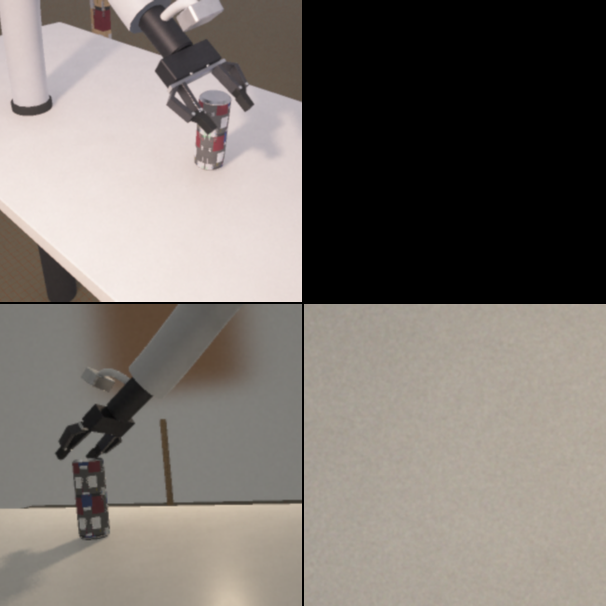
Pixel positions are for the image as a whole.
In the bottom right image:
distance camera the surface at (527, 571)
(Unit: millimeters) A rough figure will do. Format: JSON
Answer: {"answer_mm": 296}
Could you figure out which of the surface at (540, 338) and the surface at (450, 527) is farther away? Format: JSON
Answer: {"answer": "surface at (540, 338)"}
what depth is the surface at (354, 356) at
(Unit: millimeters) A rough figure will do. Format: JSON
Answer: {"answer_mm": 438}
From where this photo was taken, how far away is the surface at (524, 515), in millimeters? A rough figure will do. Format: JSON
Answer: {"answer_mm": 322}
